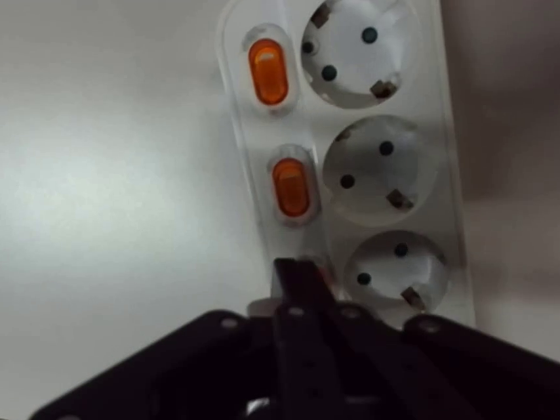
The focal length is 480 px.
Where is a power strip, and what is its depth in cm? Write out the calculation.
Position in the image: (334, 64)
Opposite edges: (247, 174), (455, 150)
Apparent span = √((455 − 247)² + (174 − 150)²) = 209 px
True span ≈ 7.5 cm
Distance from the camera = focal length × true span / apparent span = 480 × 7.5 / 209 = 17.2 cm
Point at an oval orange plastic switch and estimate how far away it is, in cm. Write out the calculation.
Position in the image: (267, 64)
Opposite edges: (263, 38), (273, 104)
Apparent span = √((273 − 263)² + (104 − 38)²) = 67 px
True span ≈ 2.2 cm
Distance from the camera = focal length × true span / apparent span = 480 × 2.2 / 67 = 15.8 cm
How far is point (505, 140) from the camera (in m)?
0.207
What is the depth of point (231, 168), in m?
0.219
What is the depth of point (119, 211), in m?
0.230
